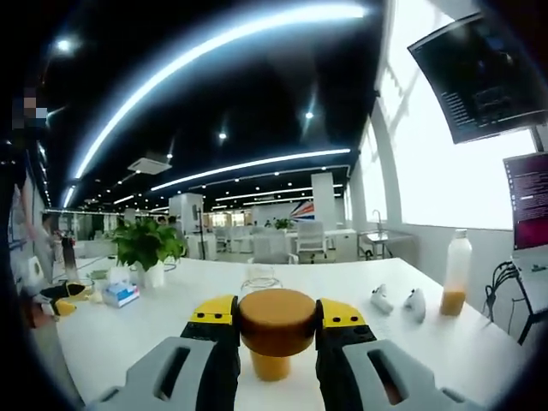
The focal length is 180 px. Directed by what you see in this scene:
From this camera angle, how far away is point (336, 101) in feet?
8.230

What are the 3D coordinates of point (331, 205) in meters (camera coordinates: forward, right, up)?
(4.729, 1.318, 0.166)

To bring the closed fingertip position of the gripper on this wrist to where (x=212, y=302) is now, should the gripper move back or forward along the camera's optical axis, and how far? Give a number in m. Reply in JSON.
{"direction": "back", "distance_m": 0.042}

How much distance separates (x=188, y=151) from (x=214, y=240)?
2387 millimetres

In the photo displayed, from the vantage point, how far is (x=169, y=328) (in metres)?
0.340

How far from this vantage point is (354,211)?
4.871 metres

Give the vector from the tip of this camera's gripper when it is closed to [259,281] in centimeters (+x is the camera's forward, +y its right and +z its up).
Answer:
(9.9, -4.2, -3.6)

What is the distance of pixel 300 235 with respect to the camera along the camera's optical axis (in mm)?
3028

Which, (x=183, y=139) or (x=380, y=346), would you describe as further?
(x=183, y=139)

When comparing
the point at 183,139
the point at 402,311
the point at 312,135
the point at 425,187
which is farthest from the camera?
the point at 312,135

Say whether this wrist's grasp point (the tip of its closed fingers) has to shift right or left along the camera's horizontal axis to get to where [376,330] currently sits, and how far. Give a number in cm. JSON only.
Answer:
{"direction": "right", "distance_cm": 20.8}

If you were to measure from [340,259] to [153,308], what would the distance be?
2.898m

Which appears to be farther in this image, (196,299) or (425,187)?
(425,187)

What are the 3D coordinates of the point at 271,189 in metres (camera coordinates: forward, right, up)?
(4.997, -0.313, 0.622)

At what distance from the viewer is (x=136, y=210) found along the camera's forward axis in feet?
15.892

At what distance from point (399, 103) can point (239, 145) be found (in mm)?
3202

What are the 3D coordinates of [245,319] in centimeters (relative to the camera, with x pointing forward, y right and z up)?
(8.0, -1.9, -5.5)

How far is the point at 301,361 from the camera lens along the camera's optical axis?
0.844 ft

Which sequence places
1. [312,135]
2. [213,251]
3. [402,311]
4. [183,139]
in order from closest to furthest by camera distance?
[402,311]
[183,139]
[312,135]
[213,251]

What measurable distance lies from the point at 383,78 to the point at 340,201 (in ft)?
13.014

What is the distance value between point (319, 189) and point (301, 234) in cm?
215.6

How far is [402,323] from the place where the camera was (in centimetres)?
30.8

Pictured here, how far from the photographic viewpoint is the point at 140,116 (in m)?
2.010

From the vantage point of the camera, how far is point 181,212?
4.482 m

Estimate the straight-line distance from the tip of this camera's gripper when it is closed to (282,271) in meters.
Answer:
0.852

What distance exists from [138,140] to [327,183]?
474.7 cm

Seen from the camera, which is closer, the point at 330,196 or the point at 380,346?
the point at 380,346
